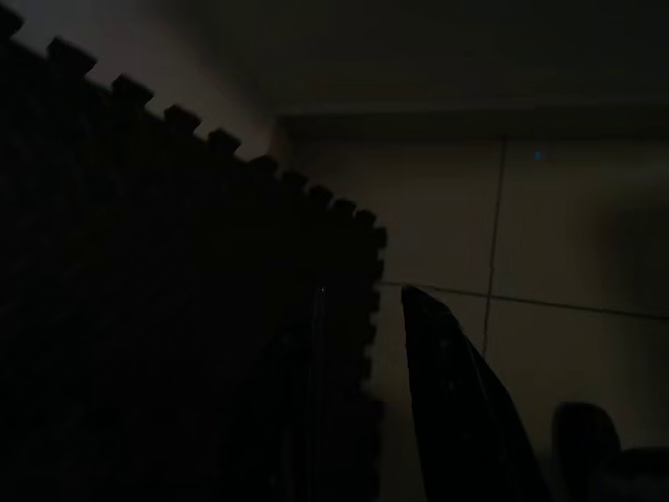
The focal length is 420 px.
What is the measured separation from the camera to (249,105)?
68.0 cm

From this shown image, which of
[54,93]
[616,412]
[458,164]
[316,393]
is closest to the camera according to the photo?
[316,393]

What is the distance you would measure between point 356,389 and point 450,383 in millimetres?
569

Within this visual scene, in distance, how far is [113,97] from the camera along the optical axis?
358 mm

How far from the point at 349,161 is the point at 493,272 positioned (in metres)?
0.328

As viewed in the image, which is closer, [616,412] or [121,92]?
[121,92]

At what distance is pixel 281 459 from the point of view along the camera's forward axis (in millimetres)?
62

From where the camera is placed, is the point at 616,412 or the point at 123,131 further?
the point at 616,412

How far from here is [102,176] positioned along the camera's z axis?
1.134ft

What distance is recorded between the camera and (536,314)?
60.5 cm

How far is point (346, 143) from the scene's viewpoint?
31.27 inches

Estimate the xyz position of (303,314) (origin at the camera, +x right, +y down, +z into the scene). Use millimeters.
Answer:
(-6, 13, 91)

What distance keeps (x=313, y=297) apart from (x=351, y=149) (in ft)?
2.369

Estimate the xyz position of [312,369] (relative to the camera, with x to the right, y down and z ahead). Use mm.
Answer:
(-4, 22, 77)

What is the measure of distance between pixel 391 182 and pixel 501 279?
25.3cm

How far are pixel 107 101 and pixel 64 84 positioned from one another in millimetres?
33

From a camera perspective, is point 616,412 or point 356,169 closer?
point 616,412

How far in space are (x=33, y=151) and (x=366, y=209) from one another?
457 millimetres

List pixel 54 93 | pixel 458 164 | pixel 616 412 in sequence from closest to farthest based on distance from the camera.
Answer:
1. pixel 54 93
2. pixel 616 412
3. pixel 458 164

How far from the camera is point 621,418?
0.543 metres

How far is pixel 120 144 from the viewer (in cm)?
35.8

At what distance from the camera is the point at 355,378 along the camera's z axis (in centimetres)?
60.3

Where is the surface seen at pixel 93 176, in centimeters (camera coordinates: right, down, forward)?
(-19.6, -6.3, 34.0)
